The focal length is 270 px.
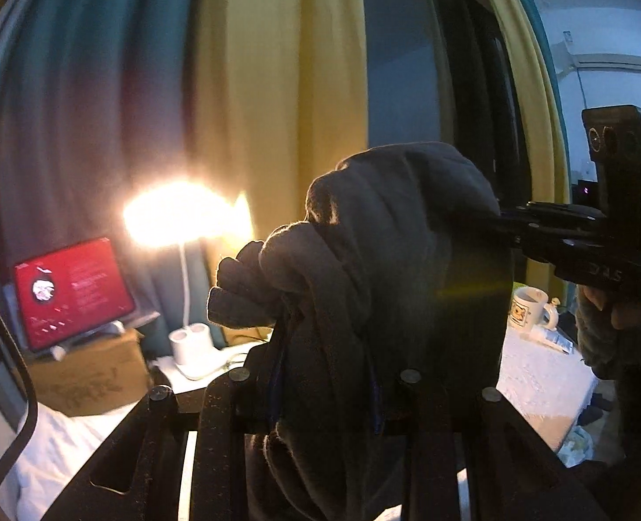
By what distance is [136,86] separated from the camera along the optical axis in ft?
1.030

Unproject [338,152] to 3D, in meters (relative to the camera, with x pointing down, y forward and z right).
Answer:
(-0.225, 0.535, 0.038)

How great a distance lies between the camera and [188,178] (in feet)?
1.421

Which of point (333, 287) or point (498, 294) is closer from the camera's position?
point (333, 287)

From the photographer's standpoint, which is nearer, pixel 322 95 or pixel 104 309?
pixel 104 309

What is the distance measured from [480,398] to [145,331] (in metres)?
0.599

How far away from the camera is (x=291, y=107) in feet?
1.615

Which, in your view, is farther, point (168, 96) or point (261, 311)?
point (168, 96)

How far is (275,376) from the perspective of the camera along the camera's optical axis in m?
0.079

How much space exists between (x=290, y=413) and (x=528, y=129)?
1.222 meters

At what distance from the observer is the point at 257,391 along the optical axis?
0.248 feet

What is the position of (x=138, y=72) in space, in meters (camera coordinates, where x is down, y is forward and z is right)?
(-0.322, 0.303, -0.318)

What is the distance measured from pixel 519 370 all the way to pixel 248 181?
2.094 ft

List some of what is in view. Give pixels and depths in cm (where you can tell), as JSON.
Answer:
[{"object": "white mug", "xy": [530, 308], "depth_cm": 48.5}, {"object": "white-covered bed", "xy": [543, 387]}, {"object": "red-screened tablet", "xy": [70, 290]}, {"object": "cardboard box", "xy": [90, 382]}, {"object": "lit desk lamp", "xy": [187, 228], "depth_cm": 42.8}, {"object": "dark fleece garment", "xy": [384, 246], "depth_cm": 11.7}]

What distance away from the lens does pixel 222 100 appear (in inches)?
15.16

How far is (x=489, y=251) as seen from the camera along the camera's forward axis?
0.141 m

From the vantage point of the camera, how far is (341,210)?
115 millimetres

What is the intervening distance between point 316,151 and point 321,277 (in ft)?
1.649
